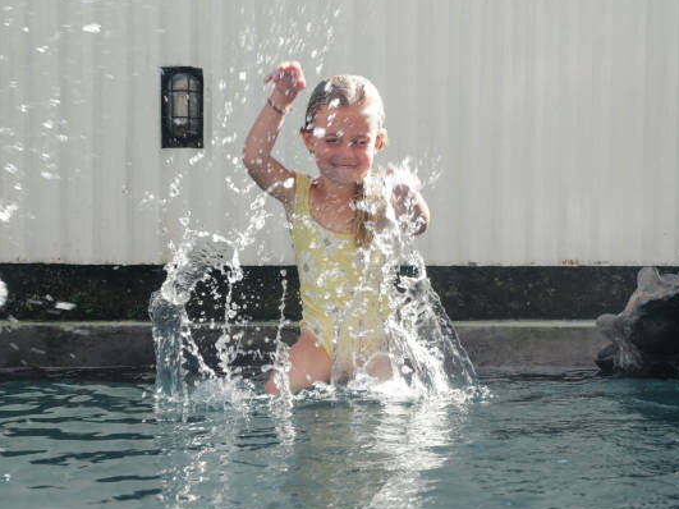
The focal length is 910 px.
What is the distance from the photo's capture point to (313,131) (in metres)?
4.17

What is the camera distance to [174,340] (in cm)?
549

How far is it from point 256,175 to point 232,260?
2.82 meters

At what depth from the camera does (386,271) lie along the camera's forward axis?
444cm

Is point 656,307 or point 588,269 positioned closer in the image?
point 656,307

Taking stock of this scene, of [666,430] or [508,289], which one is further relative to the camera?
[508,289]

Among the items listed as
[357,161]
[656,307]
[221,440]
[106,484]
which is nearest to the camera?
[106,484]

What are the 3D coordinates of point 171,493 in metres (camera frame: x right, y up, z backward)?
(-0.53, -0.75, -2.86)

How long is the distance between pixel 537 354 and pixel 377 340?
2058 mm

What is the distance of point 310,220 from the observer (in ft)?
14.3

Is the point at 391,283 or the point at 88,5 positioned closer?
the point at 391,283

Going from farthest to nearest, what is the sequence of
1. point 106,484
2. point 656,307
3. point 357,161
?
point 656,307
point 357,161
point 106,484

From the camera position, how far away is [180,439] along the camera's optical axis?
11.7 ft

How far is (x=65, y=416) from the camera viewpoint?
13.5 ft

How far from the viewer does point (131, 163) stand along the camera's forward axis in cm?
673

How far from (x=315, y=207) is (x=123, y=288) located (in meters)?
2.96

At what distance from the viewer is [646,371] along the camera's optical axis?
5.40m

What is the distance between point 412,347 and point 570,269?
2885 mm

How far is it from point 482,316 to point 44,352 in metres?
3.16

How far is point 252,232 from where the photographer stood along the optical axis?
6.79 metres

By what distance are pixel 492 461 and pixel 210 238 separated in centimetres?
390

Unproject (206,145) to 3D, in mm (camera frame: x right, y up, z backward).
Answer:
(-989, 813, -6762)

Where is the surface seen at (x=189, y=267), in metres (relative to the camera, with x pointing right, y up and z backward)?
(-1.15, -0.10, -7.01)
